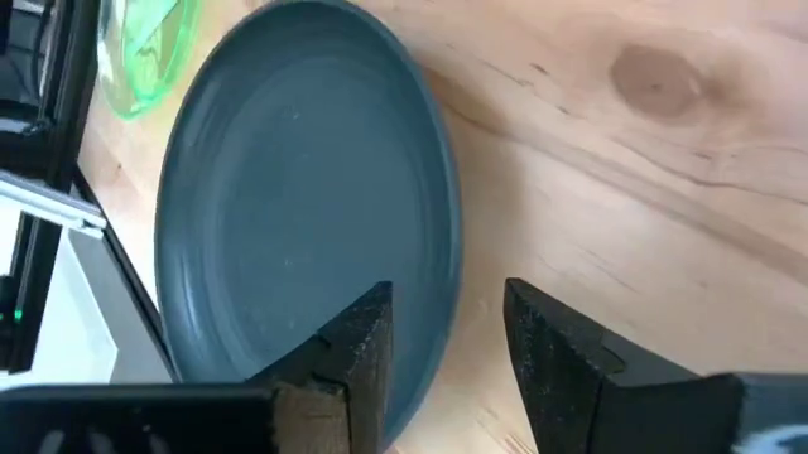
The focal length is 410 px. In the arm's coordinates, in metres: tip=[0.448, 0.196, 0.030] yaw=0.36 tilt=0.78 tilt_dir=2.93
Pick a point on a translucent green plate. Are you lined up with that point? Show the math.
Translucent green plate: pixel (147, 27)
Where the gripper would land, going straight down: (508, 287)
Offset right in the picture ≈ -0.298 m
Offset up in the picture ≈ 0.179 m
Picture right, in the arm's axes = (cos(yaw), sin(yaw)) = (cos(0.36), sin(0.36)) = (0.936, 0.352)
Picture up, in the arm's axes = (-sin(yaw), cos(yaw)) = (-0.352, 0.936)
Move = offset right × picture right + offset up × picture up = -0.298 × (0.936, 0.352) + 0.179 × (-0.352, 0.936) = (-0.342, 0.063) m
New position = tip + move = (0.448, 0.196) + (-0.342, 0.063) = (0.106, 0.259) m
Length of the move = √((-0.342)² + 0.063²) = 0.348 m
Lined up (within 0.02 m)? 0.348 ≥ 0.02, so no
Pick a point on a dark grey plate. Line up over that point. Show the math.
Dark grey plate: pixel (309, 203)
Where the gripper would land, going straight down: (508, 287)
Offset right in the picture ≈ -0.093 m
Offset up in the picture ≈ 0.031 m
Picture right, in the arm's axes = (cos(yaw), sin(yaw)) = (cos(0.36), sin(0.36)) = (0.936, 0.352)
Picture up, in the arm's axes = (-sin(yaw), cos(yaw)) = (-0.352, 0.936)
Move = offset right × picture right + offset up × picture up = -0.093 × (0.936, 0.352) + 0.031 × (-0.352, 0.936) = (-0.098, -0.004) m
New position = tip + move = (0.448, 0.196) + (-0.098, -0.004) = (0.350, 0.192) m
Length of the move = √((-0.098)² + (-0.004)²) = 0.098 m
Lined up before the move (within 0.02 m)? 0.098 ≥ 0.02, so no
